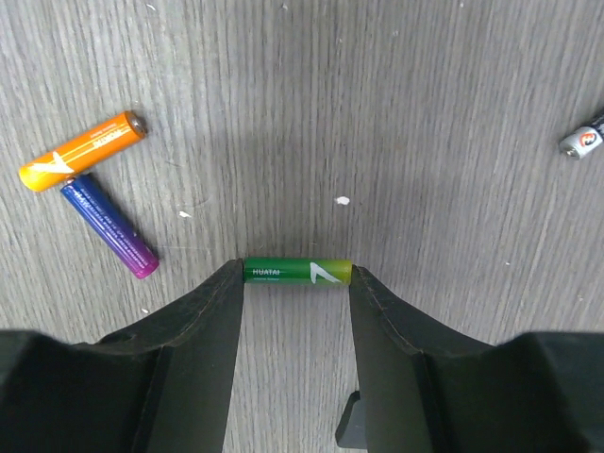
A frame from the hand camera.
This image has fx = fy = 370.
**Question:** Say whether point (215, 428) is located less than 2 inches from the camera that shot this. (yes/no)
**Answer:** No

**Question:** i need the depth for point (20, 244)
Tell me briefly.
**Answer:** 5.6 inches, roughly.

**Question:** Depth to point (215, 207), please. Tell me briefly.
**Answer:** Roughly 5.6 inches.

